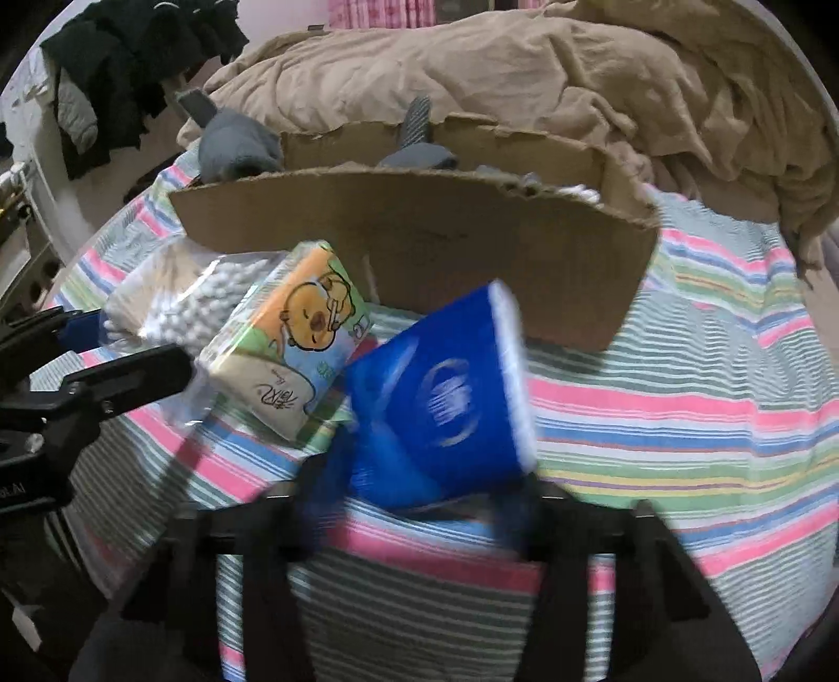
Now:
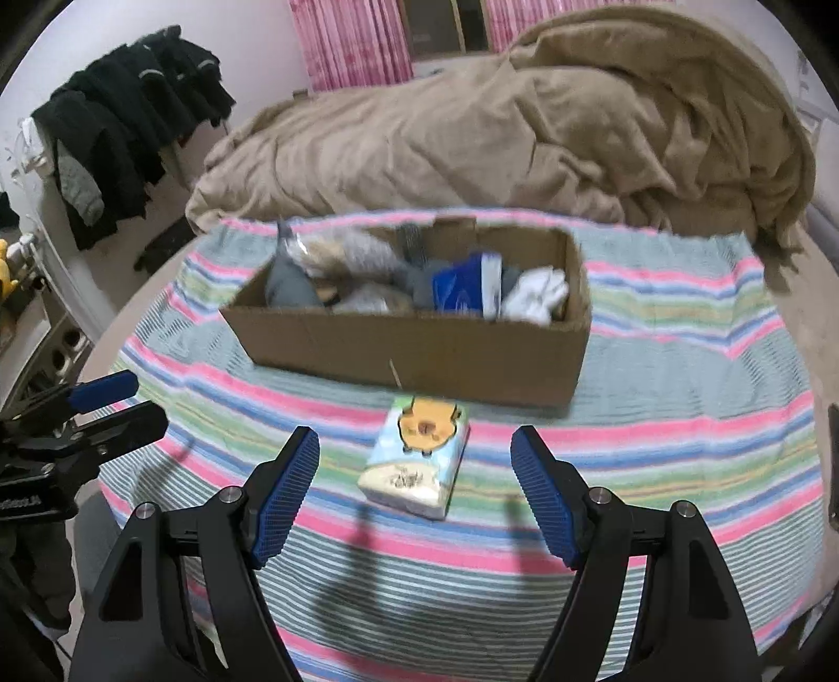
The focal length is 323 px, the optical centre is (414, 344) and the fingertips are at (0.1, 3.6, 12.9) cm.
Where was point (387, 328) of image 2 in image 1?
[365, 199]
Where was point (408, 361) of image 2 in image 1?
[391, 255]
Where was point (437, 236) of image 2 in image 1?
[447, 136]
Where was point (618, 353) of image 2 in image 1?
[654, 308]
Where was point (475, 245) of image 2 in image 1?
[494, 150]
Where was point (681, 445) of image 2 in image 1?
[727, 432]
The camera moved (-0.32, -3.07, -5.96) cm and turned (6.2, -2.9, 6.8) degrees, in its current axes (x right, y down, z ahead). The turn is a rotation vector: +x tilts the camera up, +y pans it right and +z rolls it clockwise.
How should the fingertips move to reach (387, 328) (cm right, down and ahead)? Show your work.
Same point in image 1: (365, 199)
Lens distortion: too large to triangulate
Depth ≈ 17.3 cm
Right of the camera = (x - centre x) * depth / focal length = (387 - 414) * 17.3 / 323 = -1.4 cm
Down from the camera = (y - centre y) * depth / focal length = (328 - 344) * 17.3 / 323 = -0.9 cm
From the fingertips = (right, down, depth) - fingertips = (-1.4, -0.9, 17.3) - (0.1, 3.6, 12.9) = (-1.5, -4.5, 4.4) cm
If I closed now, would that point be between the fingertips? no
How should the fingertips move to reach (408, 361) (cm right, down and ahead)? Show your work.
Same point in image 1: (391, 255)
Lens distortion: small
Corrected for the turn = (391, 255) rotated by (-6.2, 2.9, -6.8) degrees = (400, 294)
Shift in y = 294 - 361 = -67 px
Pixels from centre = 294 - 344 = -50 px
Depth = (focal length * move down - pixels from centre * move ahead) / shift = (323 * (-3.07) - (-50) * (-5.96)) / (-67) = (-991.61 - 298) / (-67) = -1289.61 / (-67) = 19.2 cm
Right of the camera = (x - centre x) * depth / focal length = (408 - 414) * 19.2 / 323 = -0.4 cm
Down from the camera = (y - centre y) * depth / focal length = (361 - 344) * 19.2 / 323 = 1.0 cm
From the fingertips = (right, down, depth) - fingertips = (-0.4, 1.0, 19.2) - (0.1, 3.6, 12.9) = (-0.5, -2.6, 6.3) cm
If I closed now, would that point be between the fingertips? no
